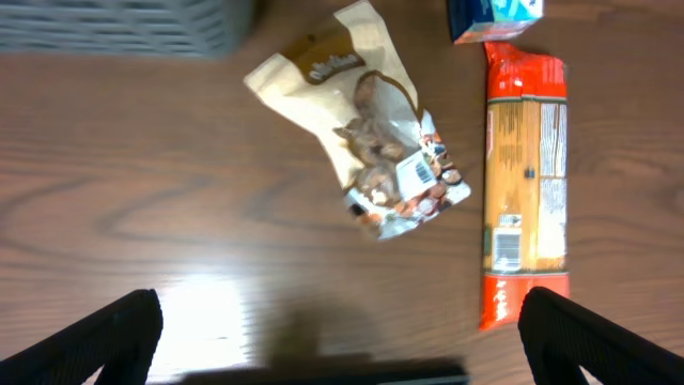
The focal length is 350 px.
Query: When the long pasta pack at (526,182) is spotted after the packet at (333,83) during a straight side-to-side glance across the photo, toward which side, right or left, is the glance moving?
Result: Right
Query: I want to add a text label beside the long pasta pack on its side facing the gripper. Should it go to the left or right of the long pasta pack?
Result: Left
